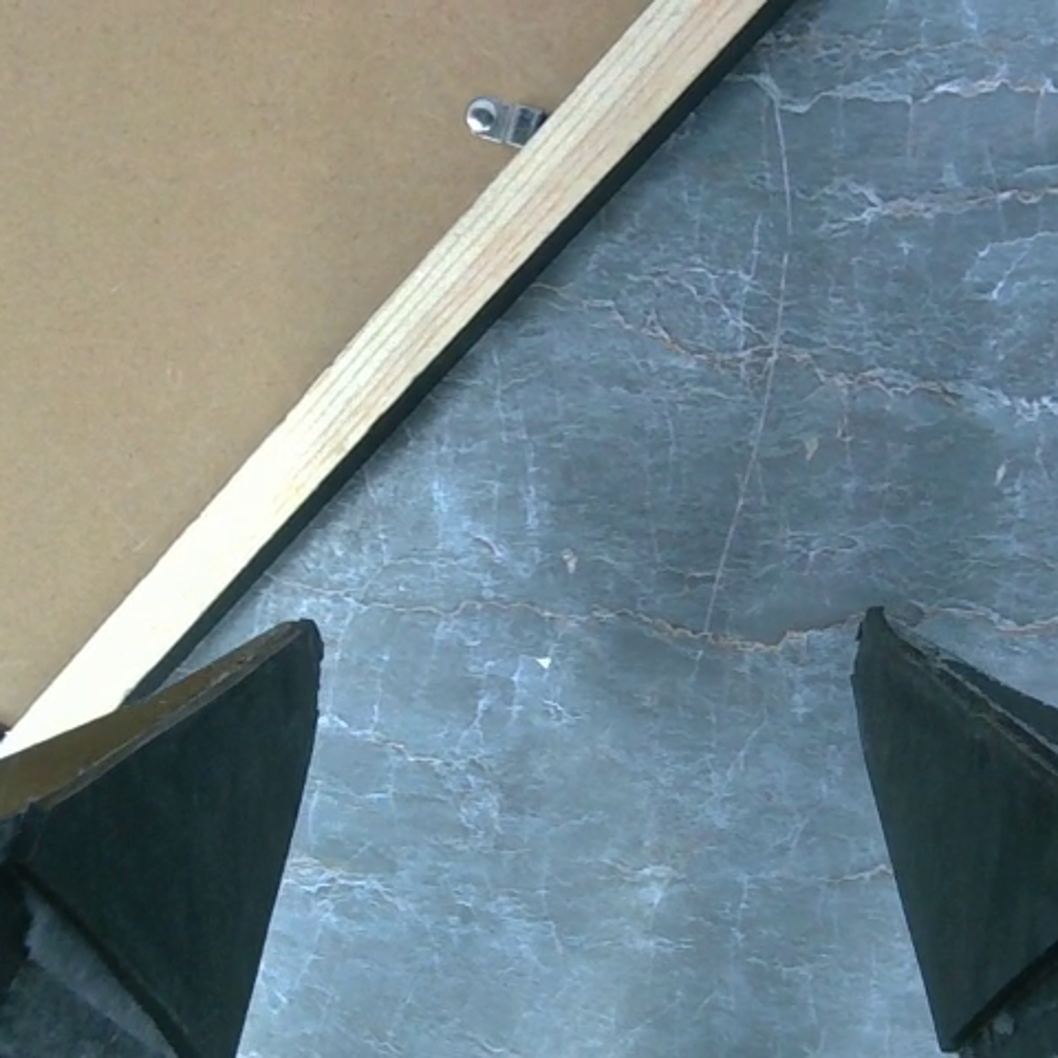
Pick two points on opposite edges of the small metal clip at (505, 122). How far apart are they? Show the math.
Physical size ≈ 1.5 cm
Edge pixels: (466, 112), (536, 130)
Size in pixels = √((536 - 466)² + (130 - 112)²) = 72 px
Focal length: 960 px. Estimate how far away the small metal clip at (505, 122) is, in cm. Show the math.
Depth = focal length · physical size / size in pixels = 960 · 1.5 / 72 = 20.0 cm
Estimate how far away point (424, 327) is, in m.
0.20
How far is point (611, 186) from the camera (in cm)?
19.5
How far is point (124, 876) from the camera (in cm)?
8.6
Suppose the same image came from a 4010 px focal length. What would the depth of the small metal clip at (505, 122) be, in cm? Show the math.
Depth = focal length · physical size / size in pixels = 4010 · 1.5 / 72 = 83.5 cm
